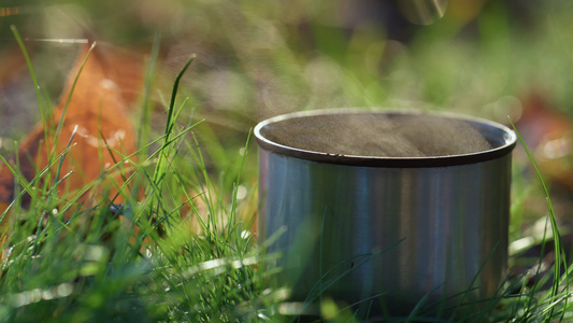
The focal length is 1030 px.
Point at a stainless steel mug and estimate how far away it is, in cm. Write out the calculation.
Pixel: (386, 206)
Edges: (259, 193), (506, 216)
Apparent span = sqrt((506 - 259)^2 + (216 - 193)^2) = 248 px
True span ≈ 7.7 cm
Depth = focal length * true span / apparent span = 1030 * 7.7 / 248 = 32.0 cm
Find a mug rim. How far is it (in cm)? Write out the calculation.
Pixel: (385, 159)
Edges: (256, 138), (514, 144)
Apparent span = sqrt((514 - 256)^2 + (144 - 138)^2) = 258 px
True span ≈ 8.0 cm
Depth = focal length * true span / apparent span = 1030 * 8.0 / 258 = 31.9 cm
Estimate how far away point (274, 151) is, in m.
0.329
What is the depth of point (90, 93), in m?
0.435
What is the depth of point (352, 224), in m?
0.317
